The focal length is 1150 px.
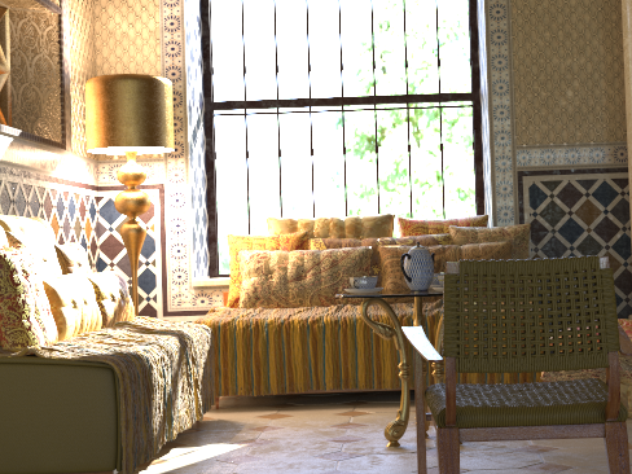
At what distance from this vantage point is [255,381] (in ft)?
30.8

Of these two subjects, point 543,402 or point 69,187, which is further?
point 69,187

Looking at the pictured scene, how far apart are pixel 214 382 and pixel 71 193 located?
2.26 m

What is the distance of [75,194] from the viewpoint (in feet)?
33.2

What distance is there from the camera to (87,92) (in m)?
9.89

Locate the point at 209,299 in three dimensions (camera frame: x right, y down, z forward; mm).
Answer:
(-987, 582, 10767)

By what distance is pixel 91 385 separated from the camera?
614 cm

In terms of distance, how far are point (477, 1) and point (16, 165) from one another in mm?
5139

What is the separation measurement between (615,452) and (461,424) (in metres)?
0.59

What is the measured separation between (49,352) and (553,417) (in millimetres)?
3011

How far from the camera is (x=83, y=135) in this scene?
10420mm

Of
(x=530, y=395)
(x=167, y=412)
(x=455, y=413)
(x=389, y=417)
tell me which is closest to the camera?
(x=455, y=413)

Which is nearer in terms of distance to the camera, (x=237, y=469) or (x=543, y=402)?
(x=543, y=402)

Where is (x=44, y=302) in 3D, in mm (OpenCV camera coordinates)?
(-1541, 371, 6669)

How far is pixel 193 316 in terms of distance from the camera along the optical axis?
35.4 feet

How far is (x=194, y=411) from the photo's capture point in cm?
779

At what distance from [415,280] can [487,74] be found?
3.79m

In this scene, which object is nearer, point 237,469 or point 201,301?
point 237,469

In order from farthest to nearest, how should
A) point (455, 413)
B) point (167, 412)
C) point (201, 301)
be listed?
point (201, 301) > point (167, 412) > point (455, 413)

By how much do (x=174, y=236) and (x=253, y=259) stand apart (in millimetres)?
1112

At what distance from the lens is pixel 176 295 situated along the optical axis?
10.8 m

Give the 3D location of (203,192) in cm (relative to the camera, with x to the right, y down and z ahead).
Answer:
(-111, -45, 1155)

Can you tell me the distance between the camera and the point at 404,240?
1018cm
